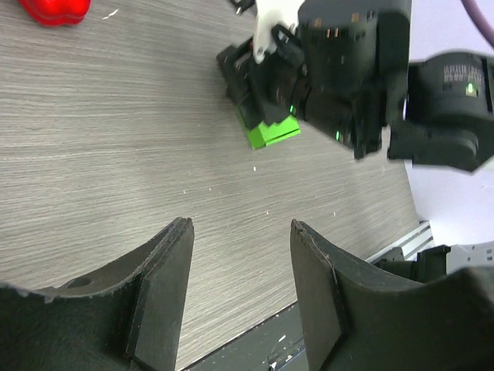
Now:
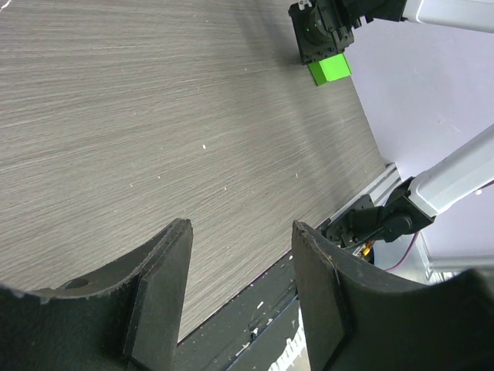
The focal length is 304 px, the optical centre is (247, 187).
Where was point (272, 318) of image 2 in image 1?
[291, 355]
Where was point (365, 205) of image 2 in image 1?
[396, 258]
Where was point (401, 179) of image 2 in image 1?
[434, 240]
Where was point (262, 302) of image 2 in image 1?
[285, 336]
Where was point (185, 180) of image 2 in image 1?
[233, 197]
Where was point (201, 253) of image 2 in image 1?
[236, 272]
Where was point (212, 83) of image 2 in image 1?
hidden
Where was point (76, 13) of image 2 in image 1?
[166, 29]
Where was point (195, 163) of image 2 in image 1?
[244, 183]
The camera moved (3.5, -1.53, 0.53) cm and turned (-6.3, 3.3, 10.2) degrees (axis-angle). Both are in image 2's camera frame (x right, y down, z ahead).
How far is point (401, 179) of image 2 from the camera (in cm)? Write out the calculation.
In image 1: (434, 240)
Lens distortion: small
Without the rotation = (434, 240) rotated by (6.3, -3.3, -10.2) degrees = (413, 174)
Disparity in x = 413 − 401 = 12 px
Pixels from centre = 413 − 247 = 166 px
Depth = (focal length × move right − pixels from centre × move ahead) / disparity = (304 × 3.5 − 166 × 0.53) / 12 = (1064 − 87.98) / 12 = 976.02 / 12 = 81.3 cm
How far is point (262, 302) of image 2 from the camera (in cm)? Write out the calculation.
In image 1: (285, 336)
Lens distortion: small
Without the rotation = (285, 336) rotated by (6.3, -3.3, -10.2) degrees = (288, 289)
Disparity in x = 288 − 262 = 26 px
Pixels from centre = 288 − 247 = 41 px
Depth = (focal length × move right − pixels from centre × move ahead) / disparity = (304 × 3.5 − 41 × 0.53) / 26 = (1064 − 21.73) / 26 = 1042.27 / 26 = 40.1 cm
